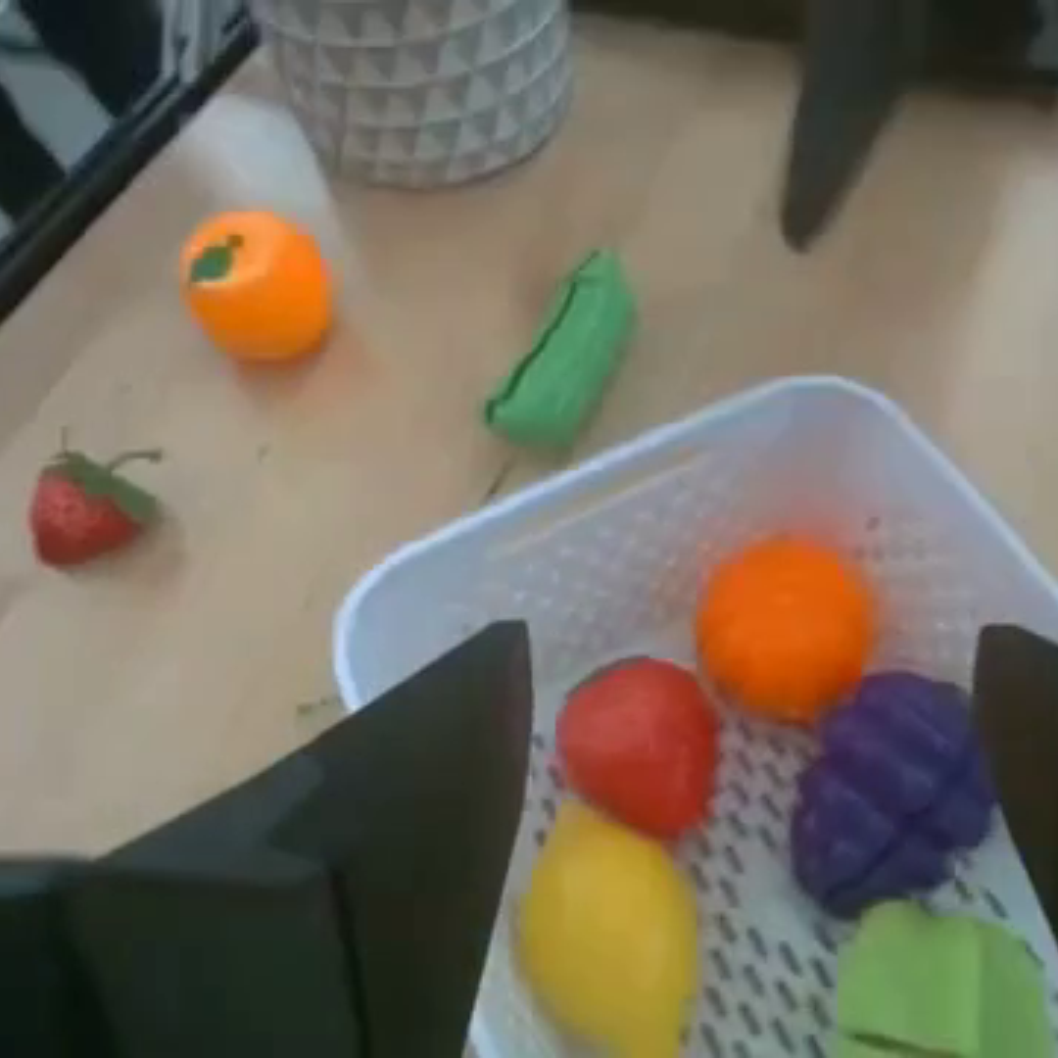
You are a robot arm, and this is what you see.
Does the red toy strawberry at (639, 730) stay within the width that fits between gripper fingers opened to 7.6cm?
=> yes
What displacement of the orange toy fruit at (783, 618), in camera-frame left/right, up/down and forward/back, would make it coincide with the red toy strawberry at (639, 730)?
=> left: 3.9cm, down: 2.7cm, back: 1.8cm
Is the orange toy fruit at (783, 618) narrow enough to fit between fingers that open to 8cm?
=> yes
